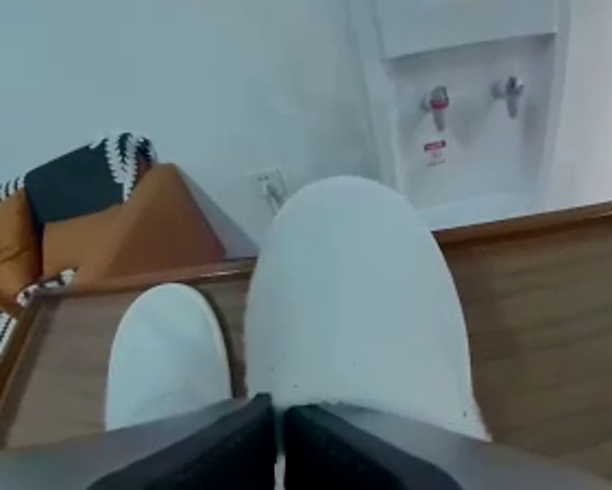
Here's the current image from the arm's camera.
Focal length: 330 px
point (x=519, y=14) distance from viewpoint: 0.319m.
which nearer point (x=173, y=157) vs point (x=192, y=92): Point (x=192, y=92).
depth of point (x=186, y=297): 0.270m.
depth at point (x=567, y=212): 0.220m.
